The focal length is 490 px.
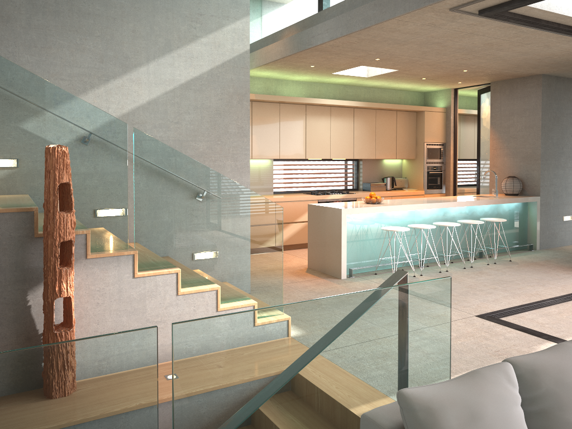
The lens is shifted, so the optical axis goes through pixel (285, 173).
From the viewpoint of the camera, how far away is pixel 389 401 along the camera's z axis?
2135 millimetres

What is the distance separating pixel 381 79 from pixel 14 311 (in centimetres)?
703

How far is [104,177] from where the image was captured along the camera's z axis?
140 inches

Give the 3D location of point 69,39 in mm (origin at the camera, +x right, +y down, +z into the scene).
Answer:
(-2028, -1253, 4625)

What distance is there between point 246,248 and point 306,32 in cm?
337

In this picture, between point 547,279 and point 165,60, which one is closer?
point 165,60

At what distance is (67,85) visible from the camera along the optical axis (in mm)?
4628

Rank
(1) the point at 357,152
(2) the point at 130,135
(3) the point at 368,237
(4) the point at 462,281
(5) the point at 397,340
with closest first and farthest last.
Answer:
(5) the point at 397,340 < (2) the point at 130,135 < (4) the point at 462,281 < (3) the point at 368,237 < (1) the point at 357,152

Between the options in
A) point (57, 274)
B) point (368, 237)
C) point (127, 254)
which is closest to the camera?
point (57, 274)

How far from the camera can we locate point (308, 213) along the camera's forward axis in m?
6.93

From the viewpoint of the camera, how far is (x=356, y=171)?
32.4 feet

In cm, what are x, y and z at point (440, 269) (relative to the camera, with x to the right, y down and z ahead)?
(208, 130, 665)

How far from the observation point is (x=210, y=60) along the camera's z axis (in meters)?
5.33

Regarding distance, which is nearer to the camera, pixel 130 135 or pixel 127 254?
pixel 127 254

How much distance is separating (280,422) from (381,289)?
0.66 m

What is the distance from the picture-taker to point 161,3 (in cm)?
505

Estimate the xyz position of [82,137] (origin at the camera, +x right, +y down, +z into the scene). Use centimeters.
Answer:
(-143, -25, 347)

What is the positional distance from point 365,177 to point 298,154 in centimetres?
189

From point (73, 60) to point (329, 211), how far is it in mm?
3527

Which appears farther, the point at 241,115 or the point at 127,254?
the point at 241,115

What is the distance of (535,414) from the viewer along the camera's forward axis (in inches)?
62.2

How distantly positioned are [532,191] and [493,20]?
172 inches

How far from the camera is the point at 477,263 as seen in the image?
7205 mm
